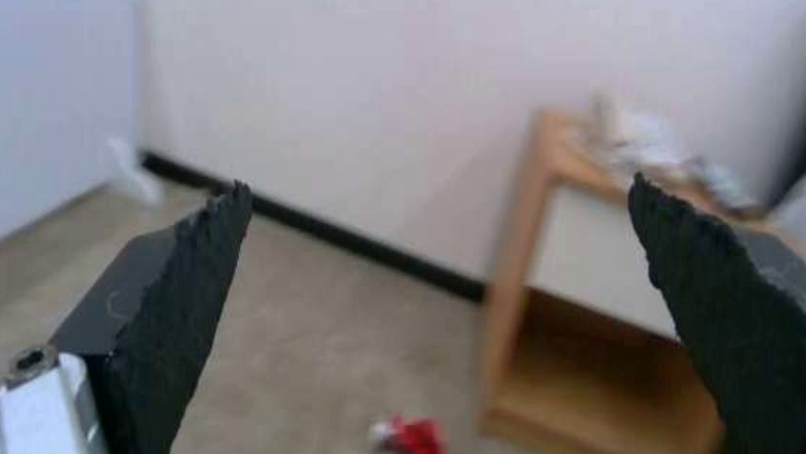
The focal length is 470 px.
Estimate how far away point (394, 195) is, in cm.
119.2
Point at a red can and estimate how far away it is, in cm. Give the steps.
Pixel: (412, 440)
Endpoints: (369, 439), (443, 443)
Apparent span = sqrt((443 - 369)**2 + (443 - 439)**2) = 74 px
Actual span ~ 13.5 cm
Depth = focal length * actual span / apparent span = 470 * 13.5 / 74 = 85.7 cm
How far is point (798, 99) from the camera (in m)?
0.950
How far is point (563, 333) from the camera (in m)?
1.120
